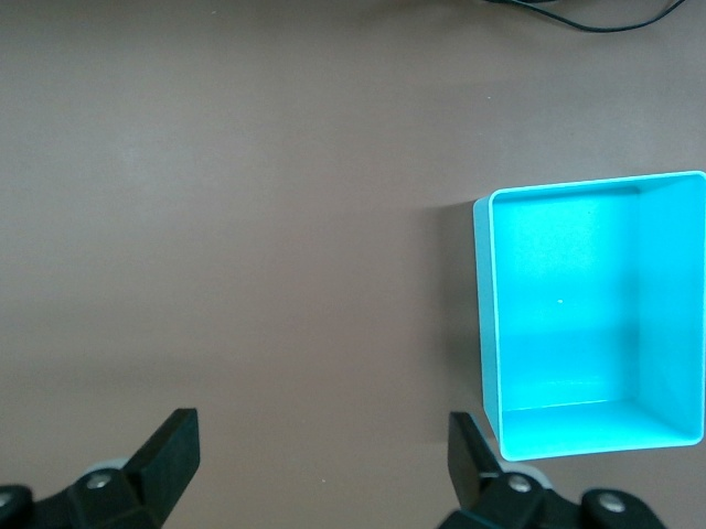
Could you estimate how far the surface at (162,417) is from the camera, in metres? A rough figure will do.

Approx. 0.60 m

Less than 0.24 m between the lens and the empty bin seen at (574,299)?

No

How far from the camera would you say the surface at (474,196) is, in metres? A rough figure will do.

Approx. 0.56 m

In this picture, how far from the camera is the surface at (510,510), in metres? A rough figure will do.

Approx. 0.09 m

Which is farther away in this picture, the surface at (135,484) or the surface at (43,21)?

The surface at (43,21)

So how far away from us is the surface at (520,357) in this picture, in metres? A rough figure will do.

Approx. 0.59 m

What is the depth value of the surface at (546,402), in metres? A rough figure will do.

Approx. 0.60 m

